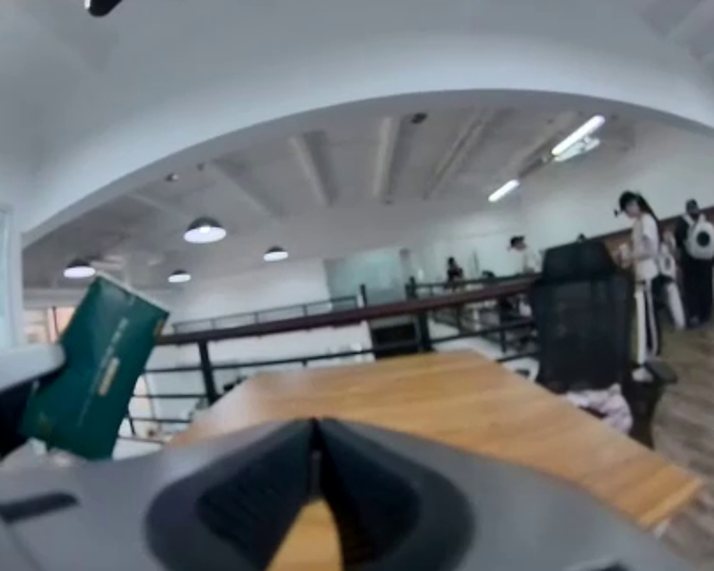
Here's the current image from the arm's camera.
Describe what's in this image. A wide-angle view from a gripper over a wooden table in an open, white-walled indoor space, with a dark green box-like object at the left, a black chair at the right, a railing behind the table and several people in the background.
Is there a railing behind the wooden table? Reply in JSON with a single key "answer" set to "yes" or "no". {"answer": "yes"}
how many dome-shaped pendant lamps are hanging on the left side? There are four dome-shaped pendant lamps on the left.
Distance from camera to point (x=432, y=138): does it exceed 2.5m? Yes.
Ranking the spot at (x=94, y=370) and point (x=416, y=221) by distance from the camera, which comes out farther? point (x=416, y=221)
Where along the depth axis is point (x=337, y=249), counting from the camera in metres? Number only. 6.63
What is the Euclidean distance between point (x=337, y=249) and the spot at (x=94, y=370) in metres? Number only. 6.55
